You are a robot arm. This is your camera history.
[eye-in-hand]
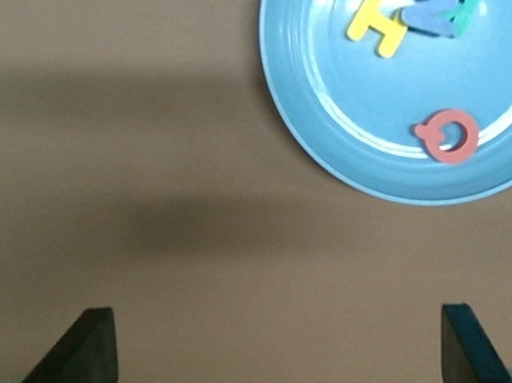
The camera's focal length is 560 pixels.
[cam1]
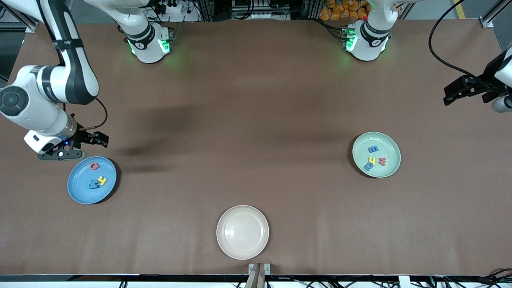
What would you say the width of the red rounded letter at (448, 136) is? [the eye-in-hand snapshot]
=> Approximately 0.033 m.
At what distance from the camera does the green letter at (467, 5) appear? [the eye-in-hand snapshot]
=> Depth: 0.315 m.
